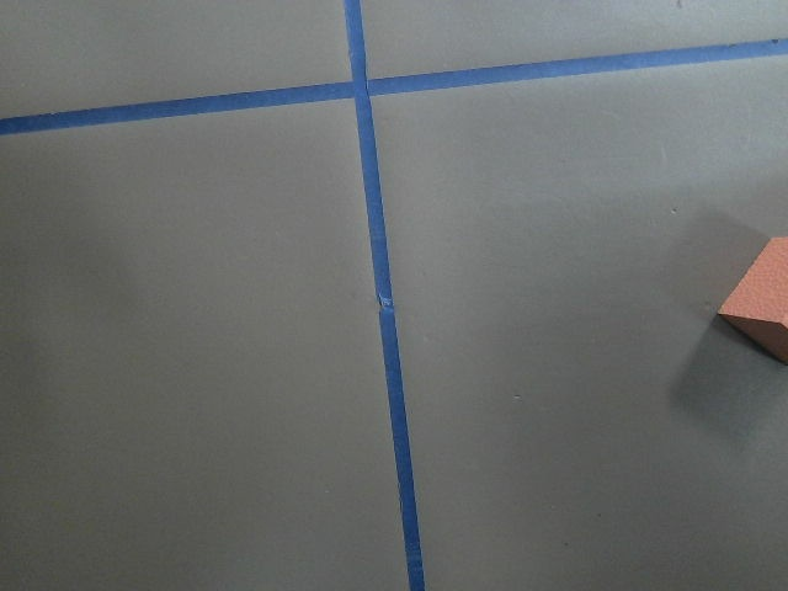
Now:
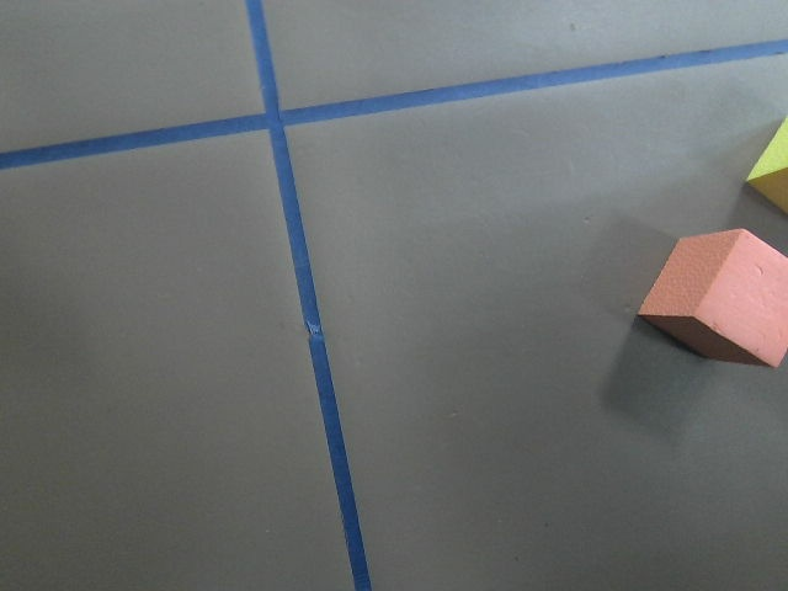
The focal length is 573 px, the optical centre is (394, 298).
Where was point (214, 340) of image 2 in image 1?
[288, 305]
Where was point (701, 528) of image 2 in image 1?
[759, 535]
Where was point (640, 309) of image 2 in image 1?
[721, 308]
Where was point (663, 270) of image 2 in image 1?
[749, 269]
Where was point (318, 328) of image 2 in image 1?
[389, 301]
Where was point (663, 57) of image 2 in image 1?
[775, 41]
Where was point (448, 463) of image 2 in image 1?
[507, 445]
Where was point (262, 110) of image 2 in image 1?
[350, 78]
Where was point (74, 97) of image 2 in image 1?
[168, 56]
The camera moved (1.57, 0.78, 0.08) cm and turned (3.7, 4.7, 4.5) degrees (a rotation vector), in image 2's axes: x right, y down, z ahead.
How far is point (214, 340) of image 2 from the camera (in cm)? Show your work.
Same point in image 1: (288, 305)
Lens distortion: small
With the camera's turn undone = (288, 305) rotated by (-3.7, -4.7, -4.5) degrees = (240, 353)
Disparity in x = 240 − 214 = 26 px
Pixels from centre = 240 − 394 = -154 px
Depth = (focal length × move right − pixels from centre × move ahead) / disparity = (573 × 1.57 − (-154) × 0.08) / 26 = (899.61 − (-12.32)) / 26 = 911.93 / 26 = 35.1 cm
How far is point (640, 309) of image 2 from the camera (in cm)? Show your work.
Same point in image 1: (721, 308)
Lens distortion: small
With the camera's turn undone = (721, 308) rotated by (-3.7, -4.7, -4.5) degrees = (663, 321)
Disparity in x = 663 − 640 = 23 px
Pixels from centre = 663 − 394 = 269 px
Depth = (focal length × move right − pixels from centre × move ahead) / disparity = (573 × 1.57 − 269 × 0.08) / 23 = (899.61 − 21.52) / 23 = 878.09 / 23 = 38.2 cm
